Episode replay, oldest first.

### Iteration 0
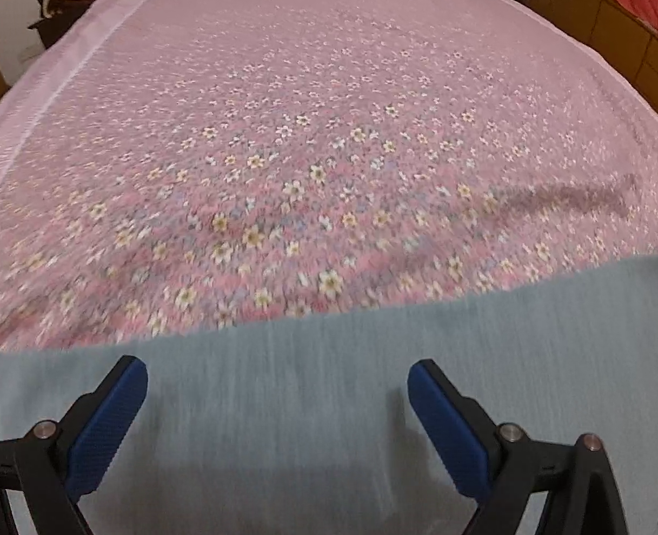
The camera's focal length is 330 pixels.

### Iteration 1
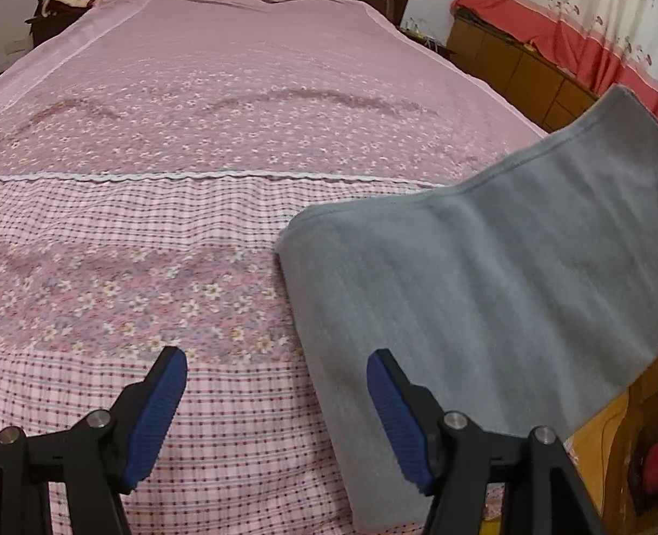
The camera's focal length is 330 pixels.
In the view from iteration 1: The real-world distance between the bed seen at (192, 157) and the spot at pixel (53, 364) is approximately 8.3 inches.
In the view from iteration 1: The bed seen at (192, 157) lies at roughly 10.6 inches from the camera.
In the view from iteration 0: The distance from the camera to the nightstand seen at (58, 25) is 31.5 inches.
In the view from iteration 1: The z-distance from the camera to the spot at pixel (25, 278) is 6.0 inches.
